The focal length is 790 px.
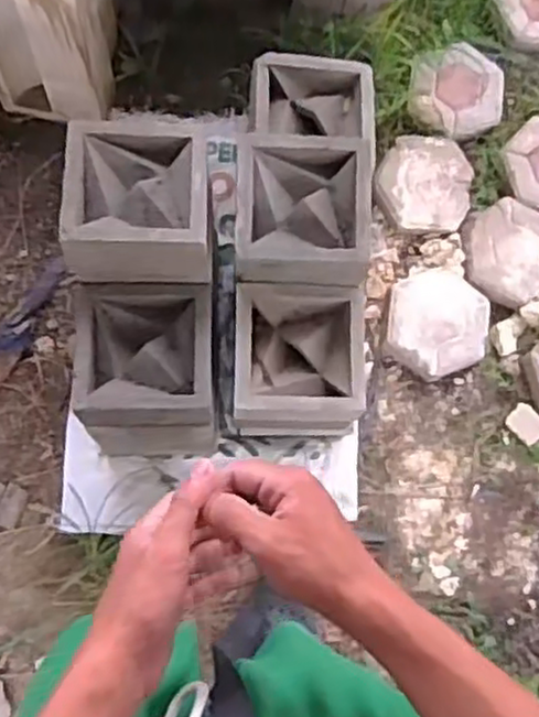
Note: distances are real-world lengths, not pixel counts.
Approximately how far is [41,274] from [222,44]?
1.821 feet

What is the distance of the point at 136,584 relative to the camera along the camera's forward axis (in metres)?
0.454

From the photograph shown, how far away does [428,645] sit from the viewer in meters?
0.438

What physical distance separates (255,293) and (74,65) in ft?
1.712

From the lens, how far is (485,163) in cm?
152.2

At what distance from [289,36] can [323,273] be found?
62.7cm

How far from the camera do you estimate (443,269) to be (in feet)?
4.884

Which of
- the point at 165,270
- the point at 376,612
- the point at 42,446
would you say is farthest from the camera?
the point at 42,446

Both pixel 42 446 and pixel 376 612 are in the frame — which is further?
pixel 42 446

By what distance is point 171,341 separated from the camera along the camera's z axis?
3.911 feet

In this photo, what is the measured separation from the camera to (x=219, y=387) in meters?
1.461

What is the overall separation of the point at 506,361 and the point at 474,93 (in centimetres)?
53.0

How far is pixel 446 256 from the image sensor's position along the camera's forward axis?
4.938 ft

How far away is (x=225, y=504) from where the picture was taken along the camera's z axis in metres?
0.467

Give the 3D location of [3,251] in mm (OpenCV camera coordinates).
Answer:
(-485, -197, 1493)

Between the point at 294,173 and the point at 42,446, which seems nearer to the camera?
the point at 294,173

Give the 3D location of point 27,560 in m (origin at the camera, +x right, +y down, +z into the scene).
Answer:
(-0.415, 0.347, 1.392)

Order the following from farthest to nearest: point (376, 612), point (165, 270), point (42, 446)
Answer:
point (42, 446) → point (165, 270) → point (376, 612)

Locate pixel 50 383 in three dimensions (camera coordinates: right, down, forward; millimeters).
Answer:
(-392, 45, 1454)

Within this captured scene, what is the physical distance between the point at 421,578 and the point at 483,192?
29.22 inches

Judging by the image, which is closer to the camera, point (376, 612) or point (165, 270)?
point (376, 612)

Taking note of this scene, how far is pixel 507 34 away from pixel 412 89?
9.65 inches

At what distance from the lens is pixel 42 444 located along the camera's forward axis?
56.58 inches
